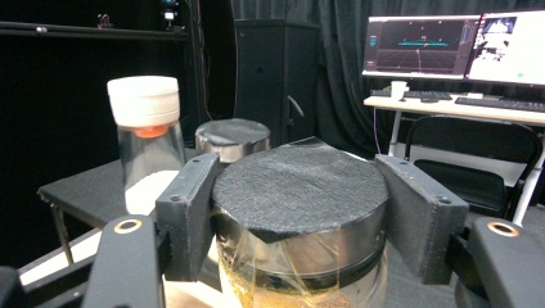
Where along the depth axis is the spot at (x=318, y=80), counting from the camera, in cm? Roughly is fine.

roughly 221 centimetres

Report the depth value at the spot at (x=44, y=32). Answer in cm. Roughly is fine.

roughly 96 centimetres

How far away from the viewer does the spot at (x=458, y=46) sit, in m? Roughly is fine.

roughly 1.60 metres

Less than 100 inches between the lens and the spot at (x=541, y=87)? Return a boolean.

true

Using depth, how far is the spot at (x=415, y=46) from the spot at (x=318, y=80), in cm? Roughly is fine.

roughly 74 centimetres

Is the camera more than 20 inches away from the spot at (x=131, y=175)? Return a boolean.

false

